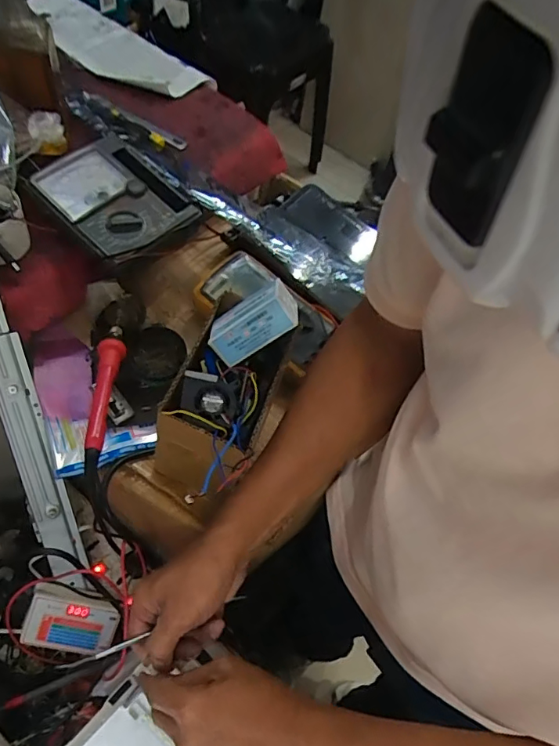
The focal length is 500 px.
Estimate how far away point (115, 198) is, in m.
0.53
